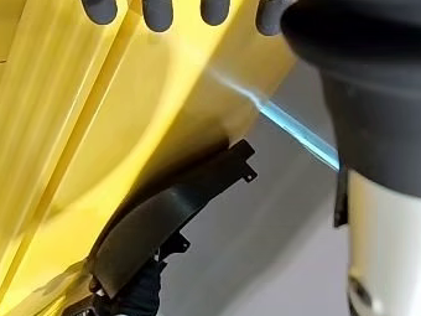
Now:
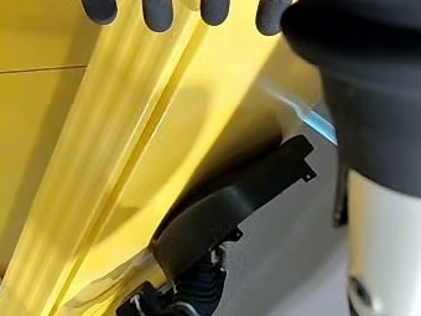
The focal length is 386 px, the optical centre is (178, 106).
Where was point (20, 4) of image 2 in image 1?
out of view
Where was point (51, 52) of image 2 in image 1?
[3, 42]
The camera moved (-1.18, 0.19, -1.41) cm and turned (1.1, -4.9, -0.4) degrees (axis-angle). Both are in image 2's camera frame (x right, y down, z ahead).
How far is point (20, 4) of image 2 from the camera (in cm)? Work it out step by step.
Same point in image 1: out of view, so can't triangulate
Depth by eye ≈ 51.1 cm
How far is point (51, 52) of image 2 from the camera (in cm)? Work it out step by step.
Same point in image 1: (3, 42)
Lens distortion: small
Corrected for the turn = (3, 42) rotated by (-1.1, 4.9, 0.4) degrees = (42, 51)
Shift in x = 42 - 51 = -9 px, too small to triangulate
Depth by eye ≈ 59.8 cm
